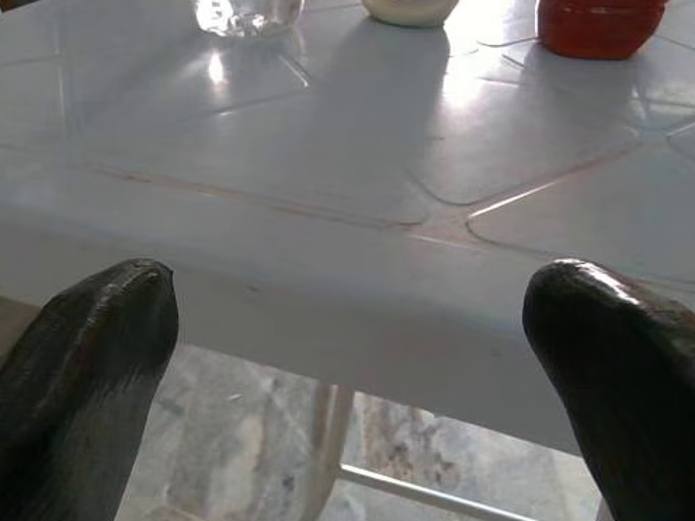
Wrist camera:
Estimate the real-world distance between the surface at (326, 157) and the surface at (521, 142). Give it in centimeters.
7.8 cm.
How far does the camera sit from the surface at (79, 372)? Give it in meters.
0.065 m.
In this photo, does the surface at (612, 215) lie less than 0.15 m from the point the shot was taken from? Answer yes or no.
No.
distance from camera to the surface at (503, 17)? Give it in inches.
14.2 in.
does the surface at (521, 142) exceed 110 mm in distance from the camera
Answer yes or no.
Yes.
